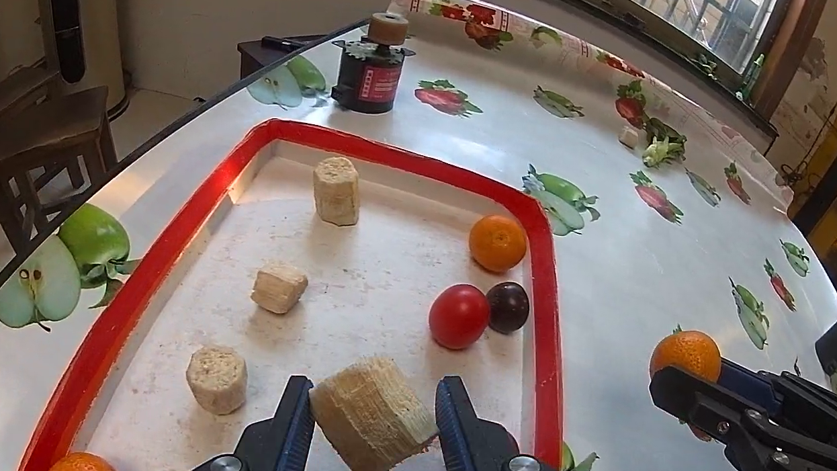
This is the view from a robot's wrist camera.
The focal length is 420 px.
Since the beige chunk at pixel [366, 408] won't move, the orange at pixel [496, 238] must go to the left in the image to meet it.
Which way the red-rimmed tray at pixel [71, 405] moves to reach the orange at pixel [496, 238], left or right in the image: right.
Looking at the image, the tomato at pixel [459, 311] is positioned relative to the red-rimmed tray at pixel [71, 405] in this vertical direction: up.
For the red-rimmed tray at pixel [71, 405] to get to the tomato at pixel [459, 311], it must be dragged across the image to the right.
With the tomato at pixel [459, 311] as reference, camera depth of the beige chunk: closer.
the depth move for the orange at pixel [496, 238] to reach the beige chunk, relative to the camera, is closer
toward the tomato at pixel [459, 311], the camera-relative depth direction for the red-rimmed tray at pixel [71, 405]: farther
